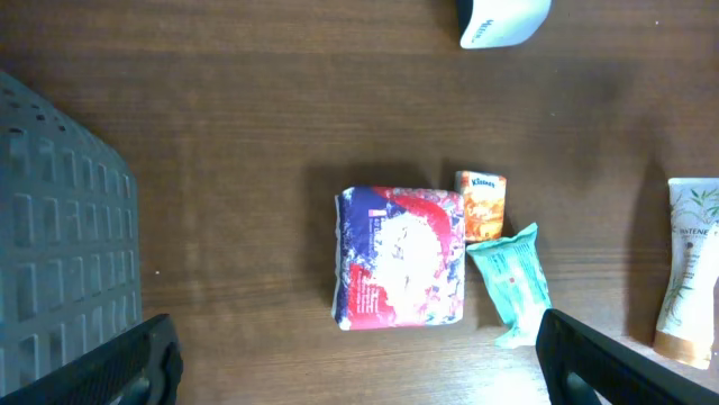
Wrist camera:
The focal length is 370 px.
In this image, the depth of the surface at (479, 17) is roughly 38.3 cm.
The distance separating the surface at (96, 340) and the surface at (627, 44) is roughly 64.6 cm.
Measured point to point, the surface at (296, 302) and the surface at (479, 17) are 35.7 cm apart.
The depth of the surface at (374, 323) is 34.1 cm.
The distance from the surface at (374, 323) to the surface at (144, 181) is 27.2 cm.
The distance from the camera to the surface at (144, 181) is 37.2 cm.
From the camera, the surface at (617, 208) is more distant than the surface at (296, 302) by 6.0 cm.
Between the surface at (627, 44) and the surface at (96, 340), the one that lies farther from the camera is the surface at (627, 44).
